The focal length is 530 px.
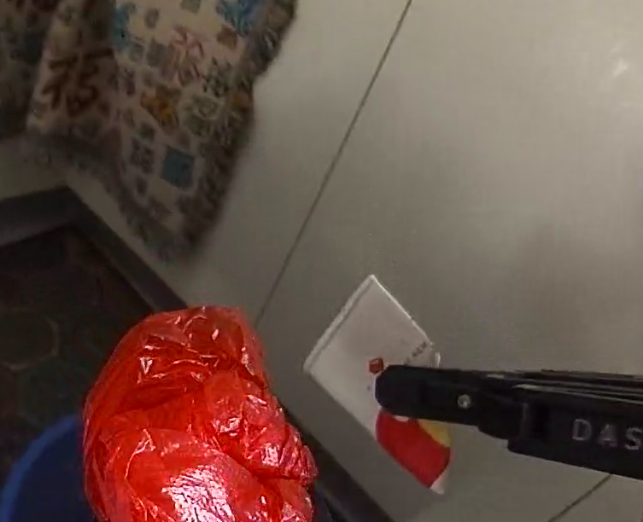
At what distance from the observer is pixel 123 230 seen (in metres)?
0.78

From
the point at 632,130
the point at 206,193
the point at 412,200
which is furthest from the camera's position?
the point at 206,193

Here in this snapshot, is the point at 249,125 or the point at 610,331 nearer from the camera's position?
the point at 610,331

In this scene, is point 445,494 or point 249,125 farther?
point 249,125

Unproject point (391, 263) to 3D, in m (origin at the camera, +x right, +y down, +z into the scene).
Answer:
(0.071, 0.001, 0.536)

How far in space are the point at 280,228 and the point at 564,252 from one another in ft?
1.03

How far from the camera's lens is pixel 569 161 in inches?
16.30

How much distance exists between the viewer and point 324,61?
0.53 metres

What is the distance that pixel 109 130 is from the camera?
67.3 centimetres

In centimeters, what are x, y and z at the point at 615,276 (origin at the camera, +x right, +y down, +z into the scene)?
(25.6, 0.0, 40.8)

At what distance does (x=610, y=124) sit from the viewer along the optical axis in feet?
1.27

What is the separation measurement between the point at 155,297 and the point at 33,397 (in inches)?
10.43

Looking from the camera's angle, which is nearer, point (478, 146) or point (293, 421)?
point (478, 146)

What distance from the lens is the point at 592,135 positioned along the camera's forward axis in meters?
0.40

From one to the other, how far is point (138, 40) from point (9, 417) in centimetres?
50.6

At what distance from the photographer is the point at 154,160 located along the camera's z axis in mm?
632

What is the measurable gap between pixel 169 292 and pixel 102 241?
214 millimetres

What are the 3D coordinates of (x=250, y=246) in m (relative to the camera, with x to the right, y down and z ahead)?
(-0.085, -0.018, 0.643)

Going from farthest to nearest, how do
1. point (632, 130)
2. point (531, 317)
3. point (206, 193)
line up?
point (206, 193) → point (531, 317) → point (632, 130)

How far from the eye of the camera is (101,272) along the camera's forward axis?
87.1cm

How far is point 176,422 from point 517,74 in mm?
433

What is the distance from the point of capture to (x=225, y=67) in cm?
55.3

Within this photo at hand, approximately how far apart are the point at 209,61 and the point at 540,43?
1.125ft
